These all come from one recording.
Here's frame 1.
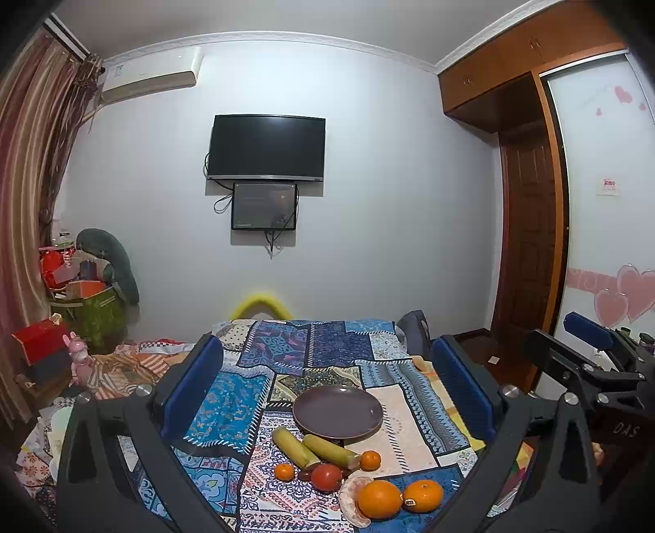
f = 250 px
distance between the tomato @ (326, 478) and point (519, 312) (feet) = 7.3
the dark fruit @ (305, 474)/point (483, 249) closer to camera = dark fruit @ (305, 474)
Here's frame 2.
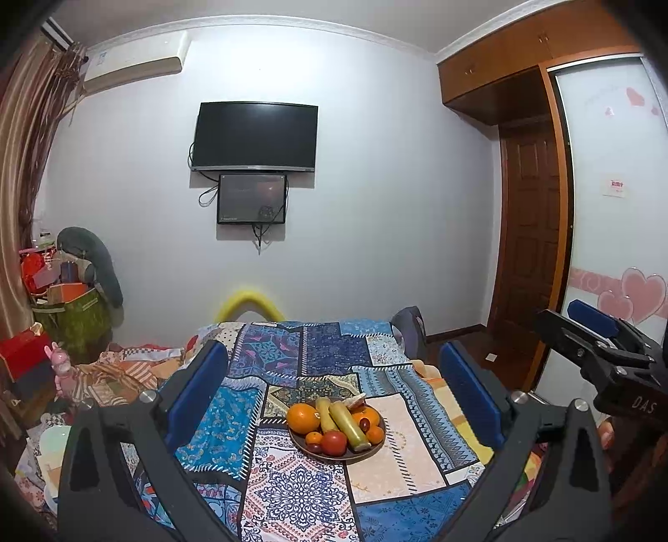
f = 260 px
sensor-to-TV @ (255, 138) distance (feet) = 4.3
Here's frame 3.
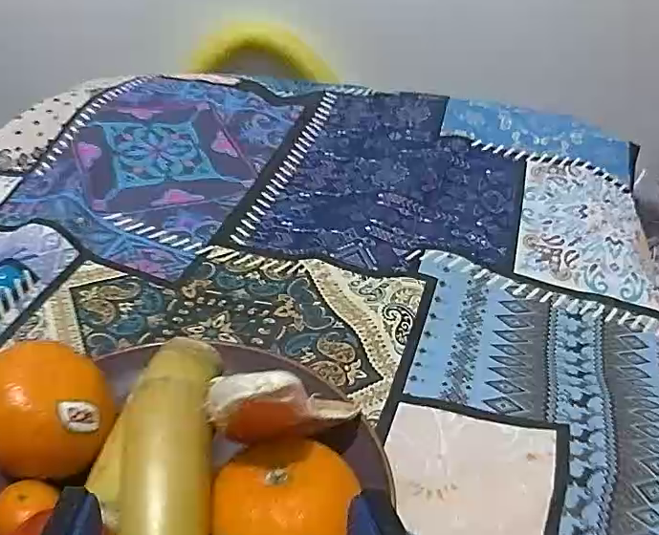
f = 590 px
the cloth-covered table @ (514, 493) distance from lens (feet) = 0.9
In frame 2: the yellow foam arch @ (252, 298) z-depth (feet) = 4.9
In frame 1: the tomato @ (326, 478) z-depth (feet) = 0.9
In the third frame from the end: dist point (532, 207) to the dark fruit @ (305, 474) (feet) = 7.6
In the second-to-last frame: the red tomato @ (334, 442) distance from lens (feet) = 1.2
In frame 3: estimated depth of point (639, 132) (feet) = 4.2
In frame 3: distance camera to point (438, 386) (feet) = 1.1
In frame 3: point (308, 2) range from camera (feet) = 4.0
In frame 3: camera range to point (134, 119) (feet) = 1.7
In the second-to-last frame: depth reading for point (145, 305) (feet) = 4.3
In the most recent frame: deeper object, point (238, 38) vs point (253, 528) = point (238, 38)
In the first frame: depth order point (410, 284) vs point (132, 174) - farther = point (410, 284)
